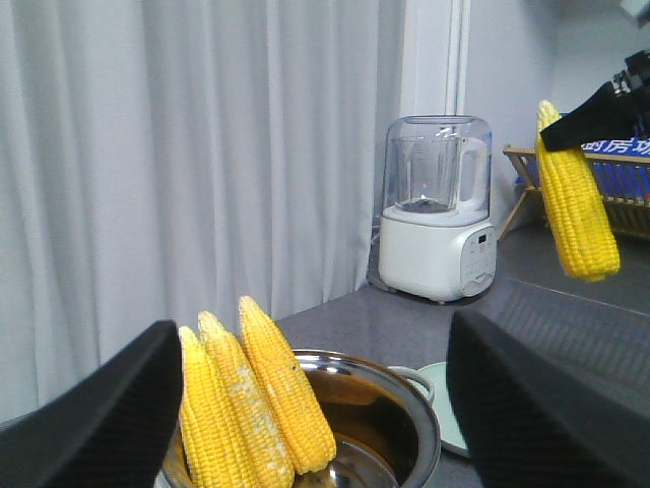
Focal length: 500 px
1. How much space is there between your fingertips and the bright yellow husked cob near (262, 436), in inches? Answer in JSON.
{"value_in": 14.7}
